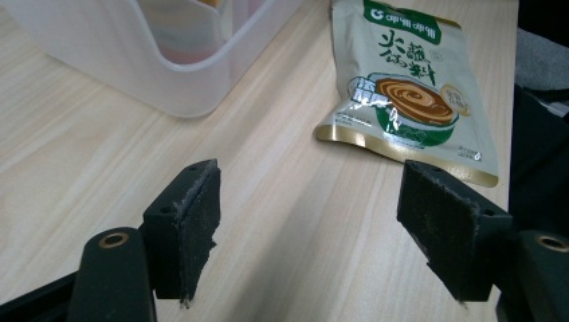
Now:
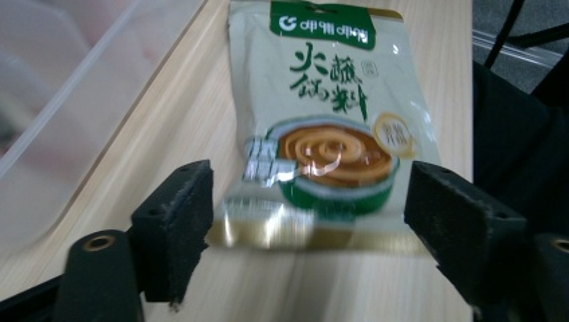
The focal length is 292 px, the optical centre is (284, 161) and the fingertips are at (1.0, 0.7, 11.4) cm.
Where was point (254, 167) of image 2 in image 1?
[360, 92]
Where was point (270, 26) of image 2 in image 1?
[364, 13]
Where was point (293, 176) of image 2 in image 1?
[385, 105]
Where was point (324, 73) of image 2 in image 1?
[402, 51]
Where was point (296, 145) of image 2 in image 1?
[387, 88]
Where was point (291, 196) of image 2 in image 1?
[382, 118]
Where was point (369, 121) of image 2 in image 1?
[437, 86]
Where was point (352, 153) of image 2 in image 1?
[425, 102]
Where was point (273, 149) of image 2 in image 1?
[372, 86]
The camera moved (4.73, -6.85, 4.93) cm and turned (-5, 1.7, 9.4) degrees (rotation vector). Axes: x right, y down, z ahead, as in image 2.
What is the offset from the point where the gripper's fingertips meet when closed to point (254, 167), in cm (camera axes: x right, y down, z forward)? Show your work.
In image 1: (360, 92)
Lens distortion: small
With the camera's turn undone = (360, 92) rotated by (5, -1.7, -9.4) degrees = (338, 54)
Parallax in y = 54 - 167 = -113 px
Pixels from centre = 54 - 161 = -107 px
Depth = (focal length * move down - pixels from centre * move ahead) / parallax = (292 * (-6.85) - (-107) * 4.93) / (-113) = (-2000.2 - (-527.51)) / (-113) = -1472.69 / (-113) = 13.0 cm
Right of the camera = (x - centre x) * depth / focal length = (254 - 284) * 13.0 / 292 = -1.3 cm
Down from the camera = (y - centre y) * depth / focal length = (167 - 161) * 13.0 / 292 = 0.3 cm
Offset = (right, down, depth) - fingertips = (-1.3, 0.3, 13.0) - (1.0, 0.7, 11.4) = (-2.3, -0.4, 1.6) cm
Is that point where the fingertips would close? no
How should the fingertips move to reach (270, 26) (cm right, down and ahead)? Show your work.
In image 1: (364, 13)
Lens distortion: small
With the camera's turn undone = (364, 13) rotated by (5, -1.7, -9.4) degrees = (330, -31)
Parallax in x = 330 - 270 = 60 px
Pixels from centre = 330 - 284 = 46 px
Depth = (focal length * move right - pixels from centre * move ahead) / parallax = (292 * 4.73 - 46 * 4.93) / 60 = (1381.16 - 226.78) / 60 = 1154.38 / 60 = 19.2 cm
Right of the camera = (x - centre x) * depth / focal length = (270 - 284) * 19.2 / 292 = -0.9 cm
Down from the camera = (y - centre y) * depth / focal length = (26 - 161) * 19.2 / 292 = -8.9 cm
Offset = (right, down, depth) - fingertips = (-0.9, -8.9, 19.2) - (1.0, 0.7, 11.4) = (-1.9, -9.6, 7.8) cm
Is that point where the fingertips would close? no
